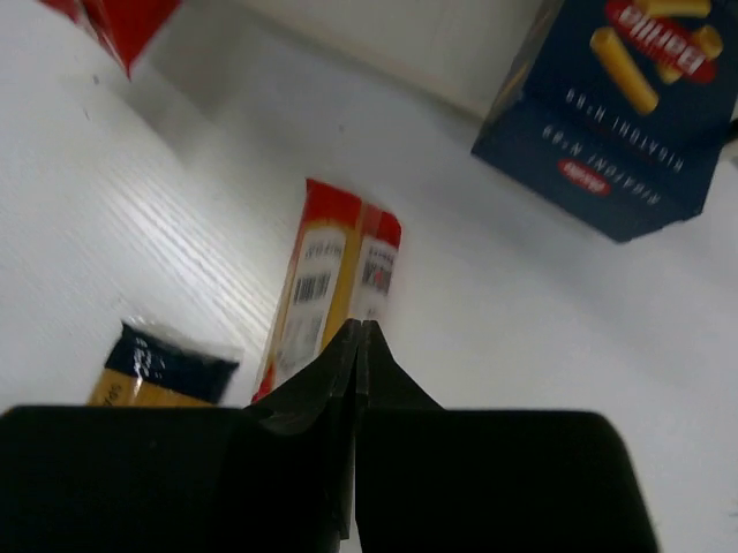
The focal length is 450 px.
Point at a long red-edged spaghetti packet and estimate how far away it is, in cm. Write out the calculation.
Position in the image: (347, 244)
Edge pixels: (282, 289), (382, 314)
Size in the image = √((382 − 282)² + (314 − 289)²) = 103 px
True size ≈ 7.8 cm
Distance = focal length × true size / size in the image = 450 × 7.8 / 103 = 34.1 cm
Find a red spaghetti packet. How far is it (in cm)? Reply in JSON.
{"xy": [123, 25], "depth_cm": 26.8}
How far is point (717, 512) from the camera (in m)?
0.396
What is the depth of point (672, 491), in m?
0.390
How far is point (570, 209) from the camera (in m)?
0.334
